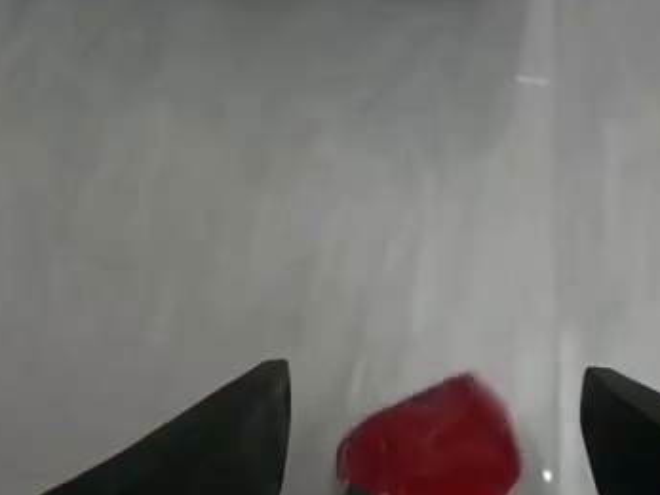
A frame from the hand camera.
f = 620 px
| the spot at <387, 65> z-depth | 17.1 cm |
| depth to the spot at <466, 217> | 15.1 cm |
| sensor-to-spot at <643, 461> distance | 8.0 cm |
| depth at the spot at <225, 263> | 15.1 cm |
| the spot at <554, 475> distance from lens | 12.5 cm |
